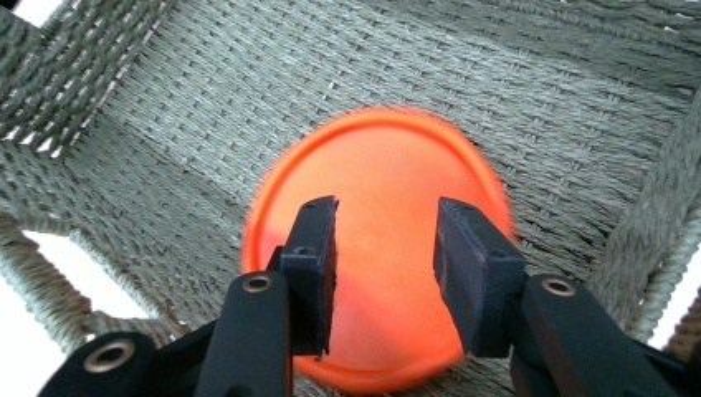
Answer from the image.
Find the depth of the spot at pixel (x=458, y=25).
Roughly 9.0 in.
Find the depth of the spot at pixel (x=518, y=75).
Roughly 8.3 in.
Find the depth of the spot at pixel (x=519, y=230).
Roughly 7.4 in.
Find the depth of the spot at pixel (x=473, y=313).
Roughly 3.0 in.
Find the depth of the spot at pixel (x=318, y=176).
Roughly 8.4 in.
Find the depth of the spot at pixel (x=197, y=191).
Roughly 10.2 in.
